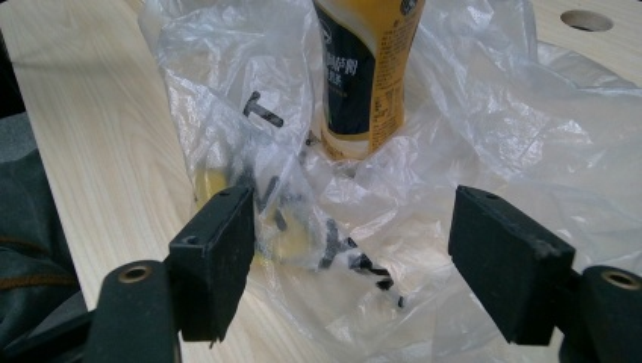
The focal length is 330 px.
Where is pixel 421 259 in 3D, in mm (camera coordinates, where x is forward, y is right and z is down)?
(191, 59, 45)

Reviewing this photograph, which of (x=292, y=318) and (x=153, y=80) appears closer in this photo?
(x=292, y=318)

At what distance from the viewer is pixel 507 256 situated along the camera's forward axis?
0.244 feet

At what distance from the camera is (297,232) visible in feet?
0.57

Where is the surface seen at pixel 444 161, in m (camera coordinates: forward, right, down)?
(0.212, 0.080, -0.013)

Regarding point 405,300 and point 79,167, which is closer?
point 405,300

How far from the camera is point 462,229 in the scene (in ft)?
0.31

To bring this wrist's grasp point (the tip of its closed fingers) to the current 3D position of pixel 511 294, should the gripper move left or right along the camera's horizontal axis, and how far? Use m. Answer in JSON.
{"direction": "right", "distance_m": 0.034}

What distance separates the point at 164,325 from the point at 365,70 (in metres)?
0.16

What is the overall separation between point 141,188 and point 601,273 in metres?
0.26

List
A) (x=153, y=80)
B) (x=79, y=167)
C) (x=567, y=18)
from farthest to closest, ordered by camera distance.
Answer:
1. (x=567, y=18)
2. (x=153, y=80)
3. (x=79, y=167)

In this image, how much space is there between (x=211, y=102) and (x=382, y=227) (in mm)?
127

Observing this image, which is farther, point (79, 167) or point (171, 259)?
point (79, 167)

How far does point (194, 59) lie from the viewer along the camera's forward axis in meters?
0.23

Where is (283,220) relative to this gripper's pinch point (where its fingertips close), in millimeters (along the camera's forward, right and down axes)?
(66, -29, 14)

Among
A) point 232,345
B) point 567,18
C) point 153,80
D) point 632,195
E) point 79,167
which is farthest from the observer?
point 567,18

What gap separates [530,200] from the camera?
206 millimetres

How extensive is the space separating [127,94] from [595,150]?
15.23 inches

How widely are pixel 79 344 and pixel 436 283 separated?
162mm

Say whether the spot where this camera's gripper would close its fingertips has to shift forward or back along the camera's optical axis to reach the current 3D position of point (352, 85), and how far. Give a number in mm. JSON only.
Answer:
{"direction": "forward", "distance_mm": 71}

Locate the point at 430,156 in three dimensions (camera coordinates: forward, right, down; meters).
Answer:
(0.210, 0.070, -0.016)

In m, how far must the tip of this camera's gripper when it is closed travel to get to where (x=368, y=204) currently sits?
0.09

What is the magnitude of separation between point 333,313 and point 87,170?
0.722ft

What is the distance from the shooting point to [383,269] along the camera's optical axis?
16.7cm

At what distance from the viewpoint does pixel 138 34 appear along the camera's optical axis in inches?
15.17

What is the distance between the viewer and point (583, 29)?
1.180 ft

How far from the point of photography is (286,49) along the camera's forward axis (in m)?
0.23
